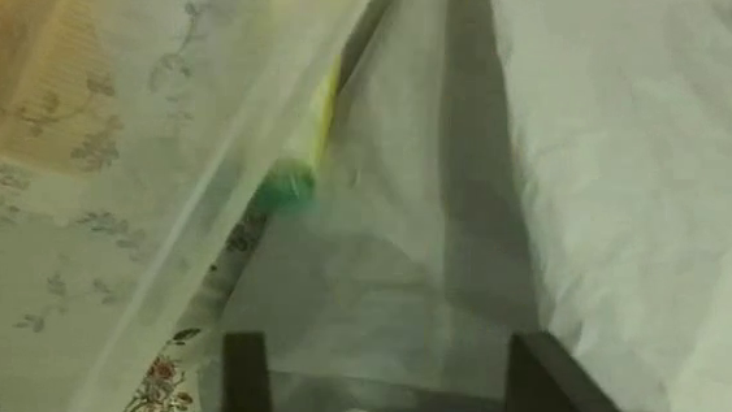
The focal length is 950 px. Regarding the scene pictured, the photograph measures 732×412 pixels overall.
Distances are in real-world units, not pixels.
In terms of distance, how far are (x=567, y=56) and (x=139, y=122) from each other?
209mm

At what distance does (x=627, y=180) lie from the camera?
277mm

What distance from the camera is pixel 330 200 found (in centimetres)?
38.6

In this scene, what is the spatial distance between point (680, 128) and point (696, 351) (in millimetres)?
70

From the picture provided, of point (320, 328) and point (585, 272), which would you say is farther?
point (320, 328)

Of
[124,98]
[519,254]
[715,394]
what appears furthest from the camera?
[124,98]

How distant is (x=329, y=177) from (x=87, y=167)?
0.123 m

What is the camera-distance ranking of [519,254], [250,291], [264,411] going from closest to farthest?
[264,411] < [519,254] < [250,291]

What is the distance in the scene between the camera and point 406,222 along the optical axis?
358 millimetres

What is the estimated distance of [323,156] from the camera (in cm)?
39.1

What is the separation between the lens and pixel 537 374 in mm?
161

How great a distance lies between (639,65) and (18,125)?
260mm

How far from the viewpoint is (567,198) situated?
0.898 ft

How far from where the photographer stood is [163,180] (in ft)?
1.466

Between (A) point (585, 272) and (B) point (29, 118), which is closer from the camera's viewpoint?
(A) point (585, 272)

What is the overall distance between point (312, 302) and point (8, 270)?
0.160 m

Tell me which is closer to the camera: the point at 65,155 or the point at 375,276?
the point at 375,276

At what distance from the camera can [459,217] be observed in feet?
1.132

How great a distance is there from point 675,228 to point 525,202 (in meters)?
0.039

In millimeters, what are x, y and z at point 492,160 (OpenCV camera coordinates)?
(40, -14, 324)

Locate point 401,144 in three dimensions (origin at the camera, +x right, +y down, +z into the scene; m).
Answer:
(0.012, -0.022, 0.361)

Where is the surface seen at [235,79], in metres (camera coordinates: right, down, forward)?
(-0.059, -0.057, 0.432)

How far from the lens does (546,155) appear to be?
28.0 cm
